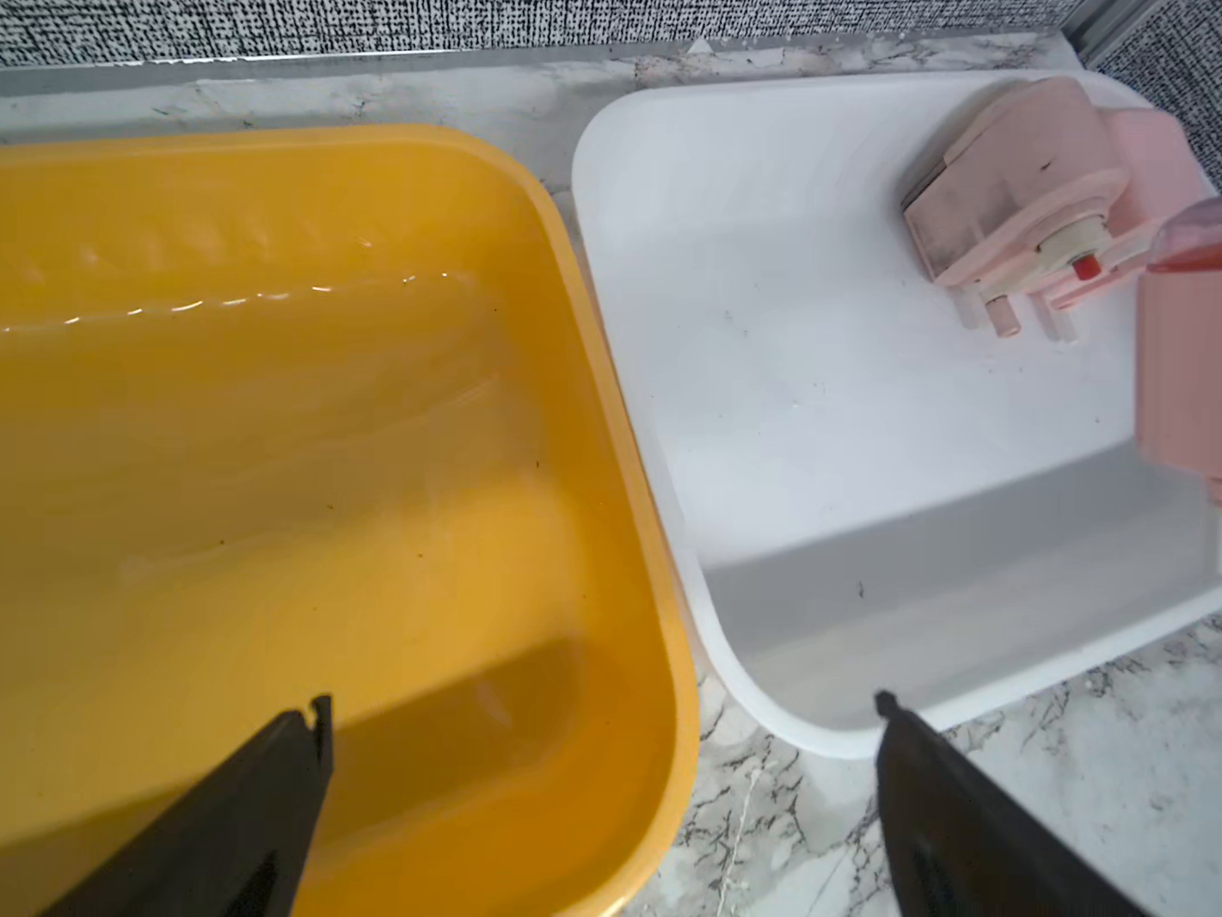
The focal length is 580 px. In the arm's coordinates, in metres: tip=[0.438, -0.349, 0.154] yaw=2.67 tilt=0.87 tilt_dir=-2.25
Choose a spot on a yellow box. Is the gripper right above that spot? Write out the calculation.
Yellow box: pixel (187, 421)
Going straight down, the gripper lands at: (504, 687)
Gap right in the picture: about -0.129 m
Gap up in the picture: about 0.092 m
Picture right, in the arm's axes = (cos(yaw), sin(yaw)) = (cos(2.67), sin(2.67)) = (-0.891, 0.454)
Picture up, in the arm's axes = (-sin(yaw), cos(yaw)) = (-0.454, -0.891)
Move = gap right * picture right + gap up * picture up = -0.129 * (-0.891, 0.454) + 0.092 * (-0.454, -0.891) = (0.073, -0.141) m
Target = tip + move = (0.438, -0.349) + (0.073, -0.141) = (0.511, -0.490) m
Distance to move = sqrt(0.073^2 + (-0.141)^2) = 0.159 m
Lined up (within 0.02 m)? 0.159 >= 0.02, so no
